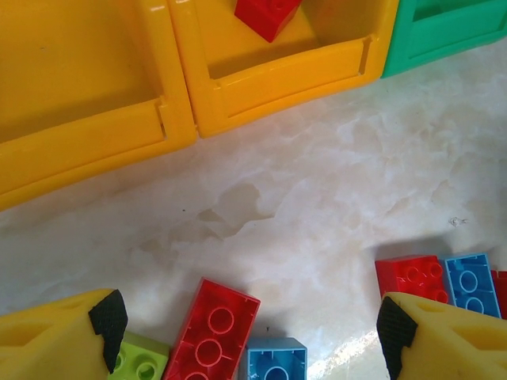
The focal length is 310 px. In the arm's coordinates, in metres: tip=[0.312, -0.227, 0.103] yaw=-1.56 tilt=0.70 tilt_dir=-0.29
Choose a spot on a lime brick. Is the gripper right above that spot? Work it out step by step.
Lime brick: at (139, 360)
Spot straight below the gripper: (217, 286)
Error right in the picture ≈ -0.036 m
Error up in the picture ≈ -0.034 m
Picture right, in the arm's axes = (cos(yaw), sin(yaw)) = (cos(-1.56), sin(-1.56)) = (0.011, -1.000)
Picture up, in the arm's axes = (-sin(yaw), cos(yaw)) = (1.000, 0.011)
Move = error right × picture right + error up × picture up = -0.036 × (0.011, -1.000) + (-0.034) × (1.000, 0.011) = (-0.034, 0.036) m
Target = tip + move = (0.312, -0.227) + (-0.034, 0.036) = (0.278, -0.191) m
Distance to move = √((-0.034)² + 0.036²) = 0.050 m
Lined up (within 0.02 m)? 0.050 ≥ 0.02, so no
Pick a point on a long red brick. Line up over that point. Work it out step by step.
Long red brick: at (215, 328)
Spot straight below the gripper: (217, 286)
Error right in the picture ≈ -0.001 m
Error up in the picture ≈ -0.020 m
Picture right, in the arm's axes = (cos(yaw), sin(yaw)) = (cos(-1.56), sin(-1.56)) = (0.011, -1.000)
Picture up, in the arm's axes = (-sin(yaw), cos(yaw)) = (1.000, 0.011)
Move = error right × picture right + error up × picture up = -0.001 × (0.011, -1.000) + (-0.020) × (1.000, 0.011) = (-0.020, 0.001) m
Target = tip + move = (0.312, -0.227) + (-0.020, 0.001) = (0.292, -0.226) m
Distance to move = √((-0.020)² + 0.001²) = 0.02002 m
Lined up before the move (within 0.02 m)? 0.02002 ≥ 0.02, so no
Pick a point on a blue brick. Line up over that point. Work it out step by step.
Blue brick: at (272, 360)
Spot straight below the gripper: (217, 286)
Error right in the picture ≈ 0.030 m
Error up in the picture ≈ -0.037 m
Picture right, in the arm's axes = (cos(yaw), sin(yaw)) = (cos(-1.56), sin(-1.56)) = (0.011, -1.000)
Picture up, in the arm's axes = (-sin(yaw), cos(yaw)) = (1.000, 0.011)
Move = error right × picture right + error up × picture up = 0.030 × (0.011, -1.000) + (-0.037) × (1.000, 0.011) = (-0.037, -0.030) m
Target = tip + move = (0.312, -0.227) + (-0.037, -0.030) = (0.275, -0.257) m
Distance to move = √((-0.037)² + (-0.030)²) = 0.048 m
Lined up before the move (within 0.02 m)? 0.048 ≥ 0.02, so no
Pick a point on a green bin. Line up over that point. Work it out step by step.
Green bin: at (444, 39)
Spot straight below the gripper: (217, 286)
Error right in the picture ≈ 0.140 m
Error up in the picture ≈ 0.153 m
Picture right, in the arm's axes = (cos(yaw), sin(yaw)) = (cos(-1.56), sin(-1.56)) = (0.011, -1.000)
Picture up, in the arm's axes = (-sin(yaw), cos(yaw)) = (1.000, 0.011)
Move = error right × picture right + error up × picture up = 0.140 × (0.011, -1.000) + 0.153 × (1.000, 0.011) = (0.155, -0.138) m
Target = tip + move = (0.312, -0.227) + (0.155, -0.138) = (0.467, -0.365) m
Distance to move = √(0.155² + (-0.138)²) = 0.208 m
Lined up before the move (within 0.02 m)? 0.208 ≥ 0.02, so no
